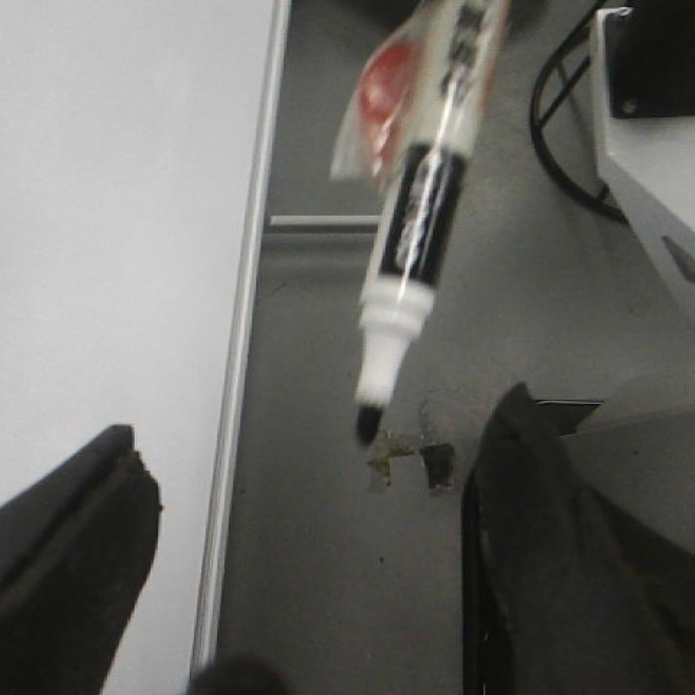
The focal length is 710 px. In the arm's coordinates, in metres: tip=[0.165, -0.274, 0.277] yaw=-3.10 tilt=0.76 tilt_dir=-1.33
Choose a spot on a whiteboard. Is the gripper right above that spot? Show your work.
Whiteboard: pixel (57, 151)
Going straight down, the gripper lands at: (417, 604)
Offset right in the picture: about -0.183 m
Offset up in the picture: about 0.224 m
Picture right, in the arm's axes = (cos(yaw), sin(yaw)) = (cos(-3.10), sin(-3.10)) = (-0.999, -0.042)
Picture up, in the arm's axes = (-sin(yaw), cos(yaw)) = (0.042, -0.999)
Move = offset right * picture right + offset up * picture up = -0.183 * (-0.999, -0.042) + 0.224 * (0.042, -0.999) = (0.192, -0.216) m
New position = tip + move = (0.165, -0.274) + (0.192, -0.216) = (0.357, -0.490) m
Length of the move = sqrt(0.192^2 + (-0.216)^2) = 0.289 m
Lined up (within 0.02 m)? 0.289 >= 0.02, so no
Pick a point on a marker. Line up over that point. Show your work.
Marker: pixel (465, 28)
Going straight down, the gripper lands at: (417, 604)
Offset right in the picture: about 0.029 m
Offset up in the picture: about 0.105 m
Picture right, in the arm's axes = (cos(yaw), sin(yaw)) = (cos(-3.10), sin(-3.10)) = (-0.999, -0.042)
Picture up, in the arm's axes = (-sin(yaw), cos(yaw)) = (0.042, -0.999)
Move = offset right * picture right + offset up * picture up = 0.029 * (-0.999, -0.042) + 0.105 * (0.042, -0.999) = (-0.025, -0.106) m
New position = tip + move = (0.165, -0.274) + (-0.025, -0.106) = (0.140, -0.380) m
Length of the move = sqrt((-0.025)^2 + (-0.106)^2) = 0.109 m
Lined up to begin with (within 0.02 m)? 0.109 >= 0.02, so no
